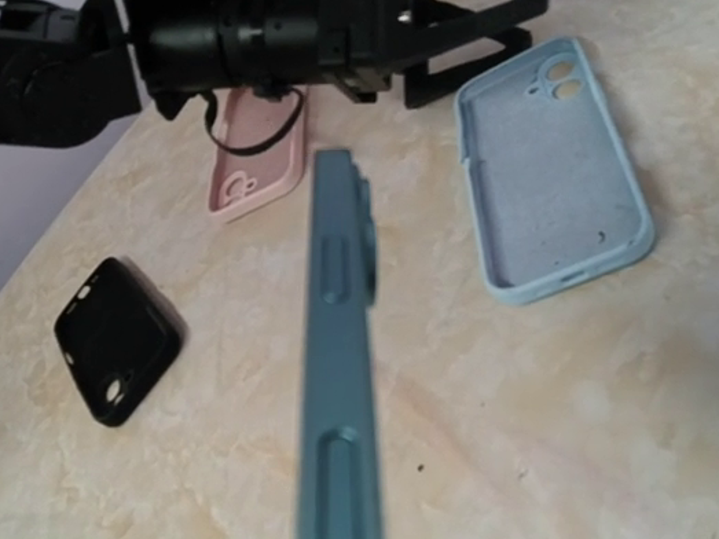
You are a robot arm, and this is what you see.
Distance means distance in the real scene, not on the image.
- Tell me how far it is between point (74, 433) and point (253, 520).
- 18.7 cm.
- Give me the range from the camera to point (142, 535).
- 35.2 cm.
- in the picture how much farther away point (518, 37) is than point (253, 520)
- 6.0 cm.
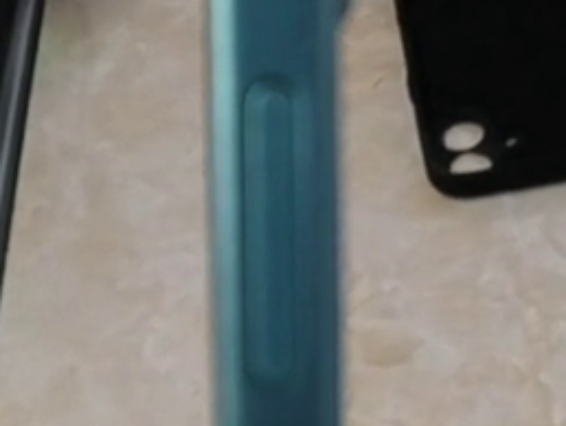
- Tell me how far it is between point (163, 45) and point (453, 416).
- 24.5 cm.
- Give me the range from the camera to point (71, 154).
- 46.8 cm.
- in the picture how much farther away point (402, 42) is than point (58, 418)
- 8.5 cm.
